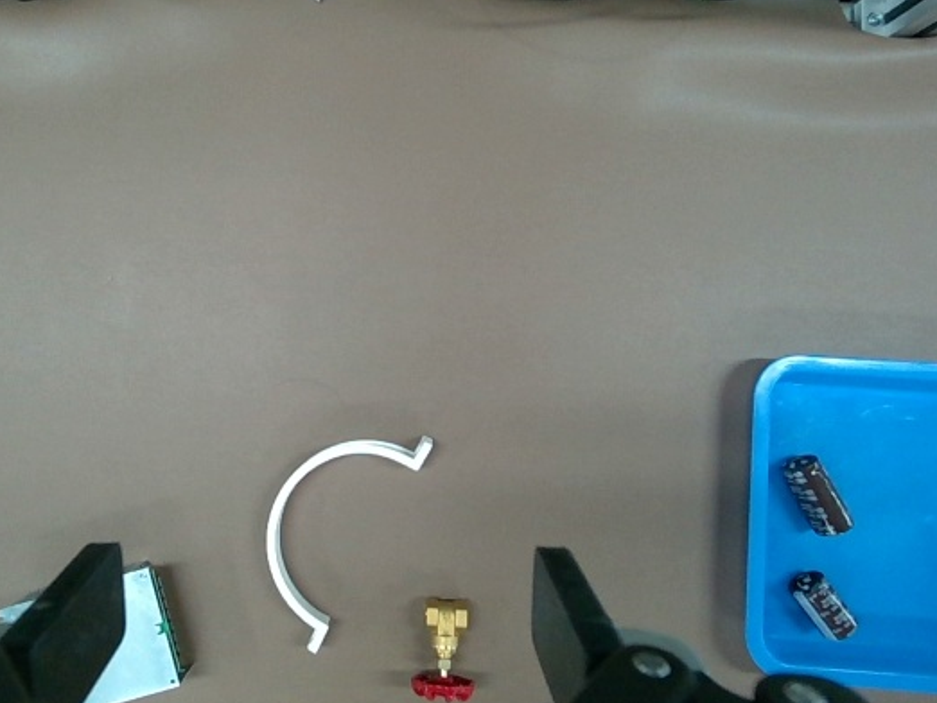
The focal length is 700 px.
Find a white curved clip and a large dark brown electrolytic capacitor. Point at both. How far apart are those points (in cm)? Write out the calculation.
White curved clip: at (359, 447), depth ≈ 57.7 cm
Large dark brown electrolytic capacitor: at (823, 506), depth ≈ 56.1 cm
Difference across the image ≈ 38.0 cm
Depth difference = 57.7 - 56.1 = 1.6 cm
Distance = sqrt(difference across the image^2 + depth difference^2) = sqrt(38.0^2 + 1.6^2) = 38.0 cm
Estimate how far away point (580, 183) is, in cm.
61.2
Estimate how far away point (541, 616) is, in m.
0.141
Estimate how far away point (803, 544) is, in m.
0.586
